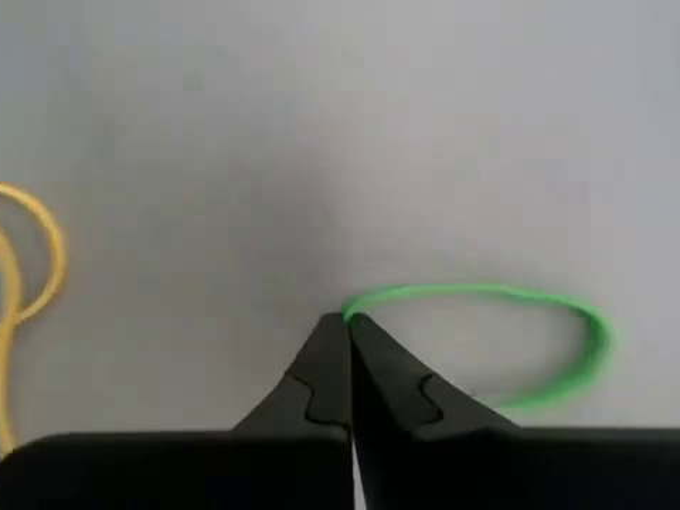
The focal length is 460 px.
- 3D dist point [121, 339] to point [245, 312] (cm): 3
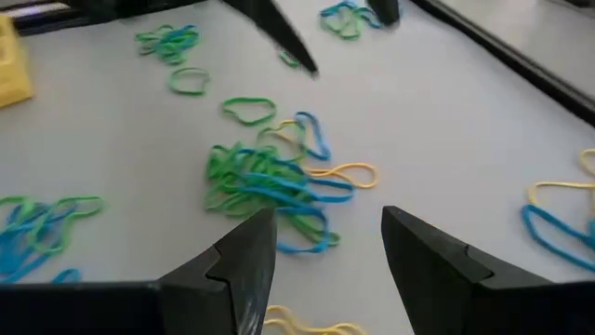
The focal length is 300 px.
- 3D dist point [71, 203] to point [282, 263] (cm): 22
